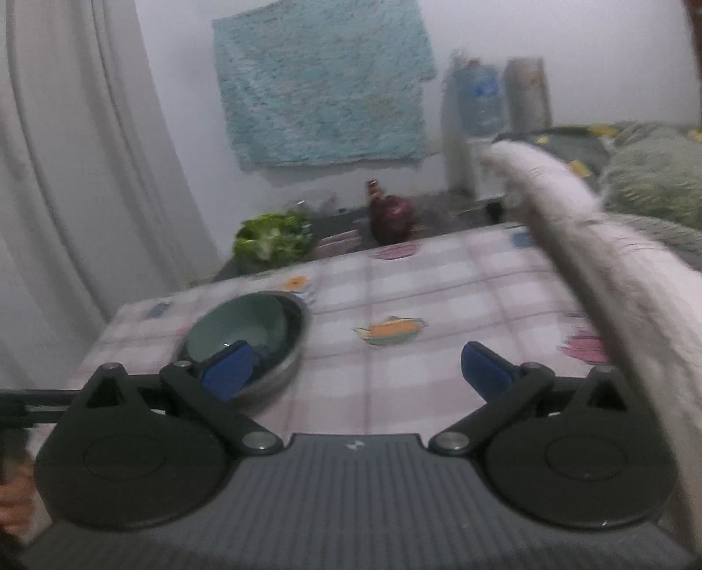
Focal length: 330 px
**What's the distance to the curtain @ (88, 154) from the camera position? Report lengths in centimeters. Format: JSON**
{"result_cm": 112.0}

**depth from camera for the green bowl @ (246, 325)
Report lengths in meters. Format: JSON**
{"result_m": 0.351}

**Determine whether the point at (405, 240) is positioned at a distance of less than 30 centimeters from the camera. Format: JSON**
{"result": false}

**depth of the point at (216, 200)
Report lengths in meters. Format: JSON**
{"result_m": 1.802}

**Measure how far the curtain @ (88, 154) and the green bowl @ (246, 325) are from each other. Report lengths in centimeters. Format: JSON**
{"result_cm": 153.7}

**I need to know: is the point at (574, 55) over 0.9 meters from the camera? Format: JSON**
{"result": true}

